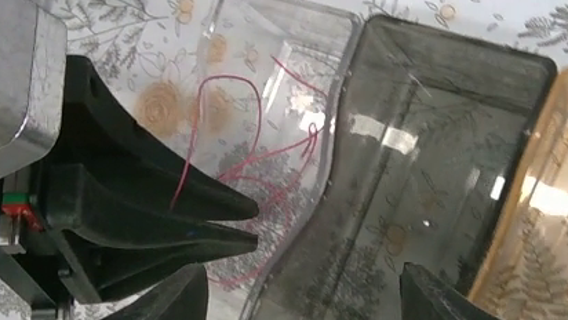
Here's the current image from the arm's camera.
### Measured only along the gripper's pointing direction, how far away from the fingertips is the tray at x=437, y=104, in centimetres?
roughly 13.9cm

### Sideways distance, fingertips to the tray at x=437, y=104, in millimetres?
right 68mm

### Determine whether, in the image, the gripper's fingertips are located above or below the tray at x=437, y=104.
below

